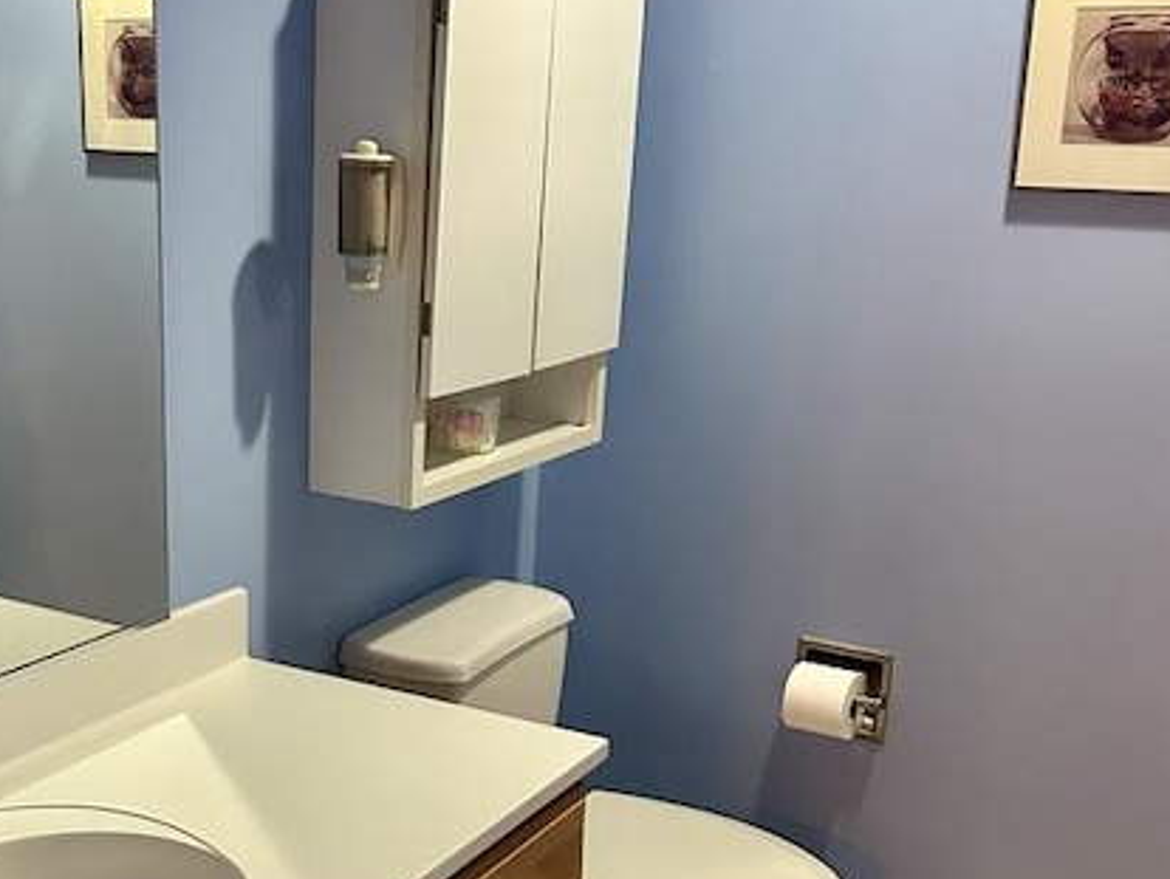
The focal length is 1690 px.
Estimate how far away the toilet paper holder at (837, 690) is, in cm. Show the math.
Edges: (783, 687), (889, 708)
Physical size ~ 17.7 cm
Apparent size = sqrt((889 - 783)**2 + (708 - 687)**2) = 108 px
Depth = focal length * physical size / apparent size = 1690 * 17.7 / 108 = 277.0 cm
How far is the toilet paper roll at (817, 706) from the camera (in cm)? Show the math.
Edges: (782, 692), (861, 709)
Physical size ~ 12.9 cm
Apparent size = sqrt((861 - 782)**2 + (709 - 692)**2) = 81 px
Depth = focal length * physical size / apparent size = 1690 * 12.9 / 81 = 269.1 cm
